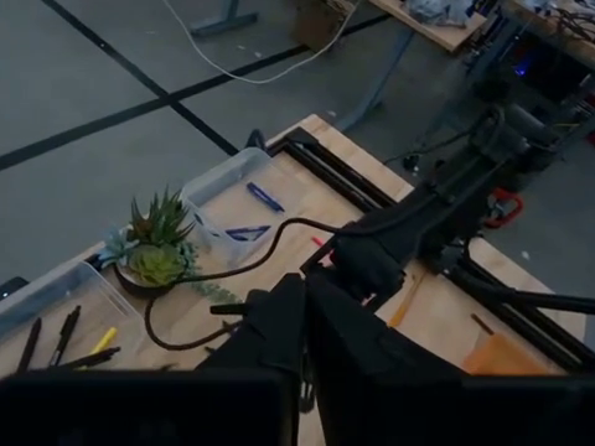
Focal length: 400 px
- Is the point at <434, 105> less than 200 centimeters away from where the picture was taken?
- Nope.
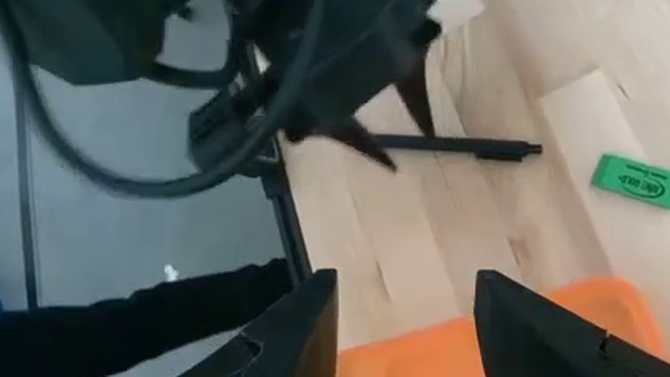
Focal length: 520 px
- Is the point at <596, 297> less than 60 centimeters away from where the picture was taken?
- Yep.
